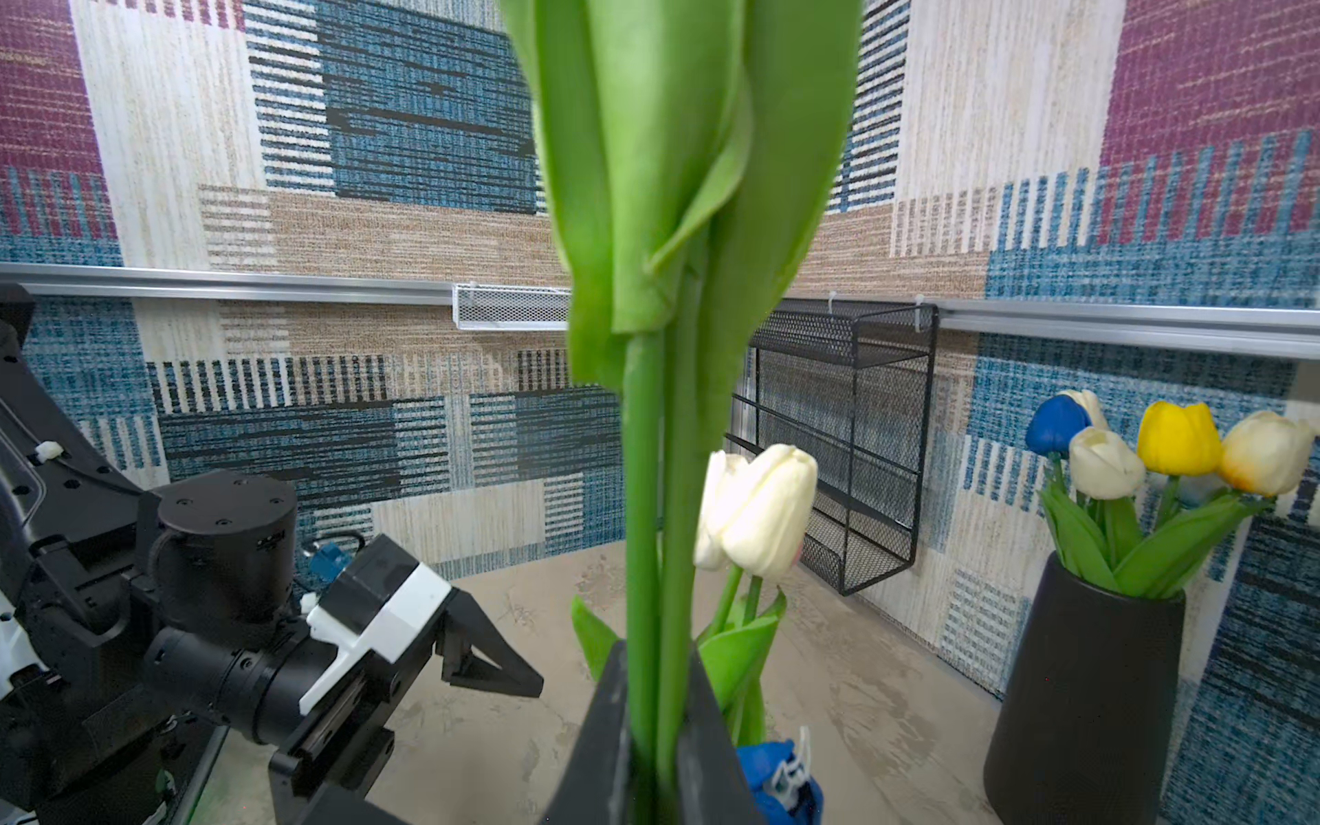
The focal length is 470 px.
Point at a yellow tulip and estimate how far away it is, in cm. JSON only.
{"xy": [1180, 448], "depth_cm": 28.1}
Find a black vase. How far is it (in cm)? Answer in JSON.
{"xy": [1079, 746], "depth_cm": 32.8}
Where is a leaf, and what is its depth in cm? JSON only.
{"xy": [593, 640], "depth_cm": 18.2}
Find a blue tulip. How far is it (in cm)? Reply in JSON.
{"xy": [1061, 419], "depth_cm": 32.5}
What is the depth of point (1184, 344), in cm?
33.8
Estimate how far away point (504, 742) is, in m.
0.440
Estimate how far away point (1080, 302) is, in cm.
39.6
